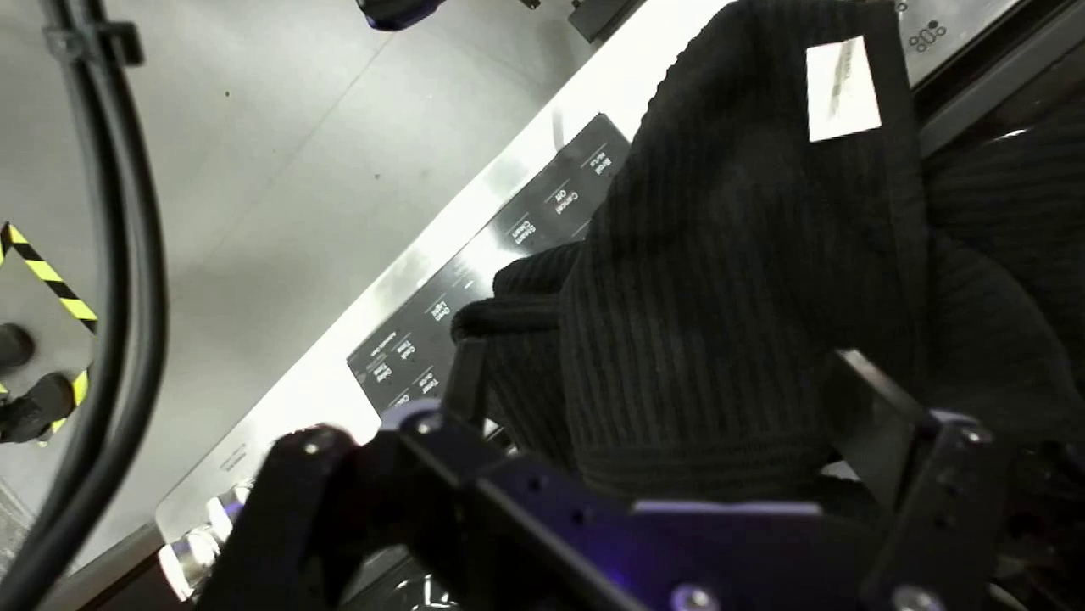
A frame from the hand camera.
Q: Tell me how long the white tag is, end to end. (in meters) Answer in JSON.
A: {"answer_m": 0.039}
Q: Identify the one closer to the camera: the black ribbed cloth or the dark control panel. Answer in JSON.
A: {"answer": "black ribbed cloth"}
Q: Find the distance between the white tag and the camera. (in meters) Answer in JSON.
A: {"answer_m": 0.267}
